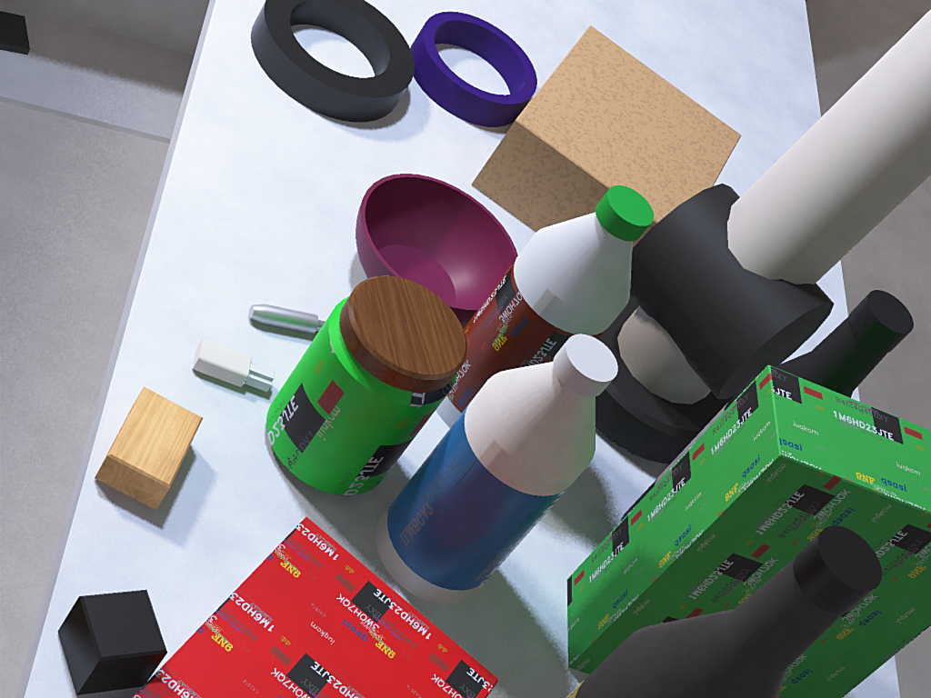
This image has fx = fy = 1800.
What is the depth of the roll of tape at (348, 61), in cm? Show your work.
Actual size ≈ 11.4 cm
Edge pixels: (257, 61), (413, 61)
Apparent size = 413 − 257 = 156 px
Depth = focal length × actual size / apparent size = 1800 × 11.4 / 156 = 131.5 cm
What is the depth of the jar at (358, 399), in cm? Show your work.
Actual size ≈ 12.6 cm
Edge pixels: (304, 481), (431, 291)
Apparent size = √((431 − 304)² + (481 − 291)²) = 229 px
Depth = focal length × actual size / apparent size = 1800 × 12.6 / 229 = 99.0 cm
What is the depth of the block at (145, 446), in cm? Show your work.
Actual size ≈ 3.6 cm
Edge pixels: (118, 432), (180, 464)
Apparent size = √((180 − 118)² + (464 − 432)²) = 70 px
Depth = focal length × actual size / apparent size = 1800 × 3.6 / 70 = 92.6 cm
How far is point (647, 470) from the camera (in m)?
1.146
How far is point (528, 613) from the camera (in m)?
1.020
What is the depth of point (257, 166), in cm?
115.3
